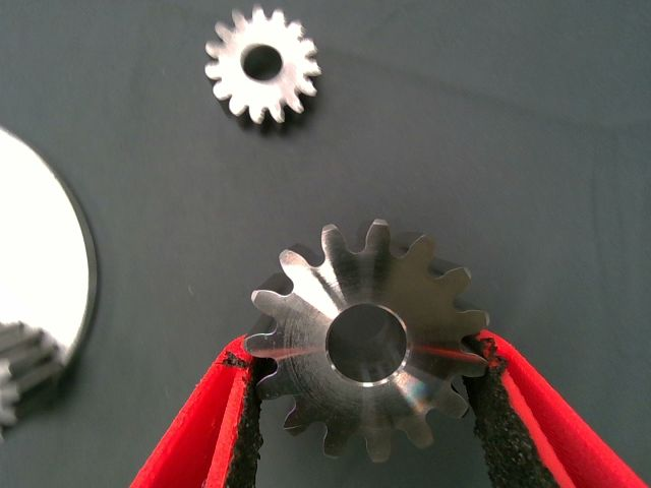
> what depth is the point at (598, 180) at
18.0 centimetres
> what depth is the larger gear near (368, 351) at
7.8 centimetres
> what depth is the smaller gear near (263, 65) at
15.9 centimetres
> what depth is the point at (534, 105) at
17.6 centimetres
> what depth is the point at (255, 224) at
16.8 centimetres
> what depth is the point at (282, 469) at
17.2 centimetres
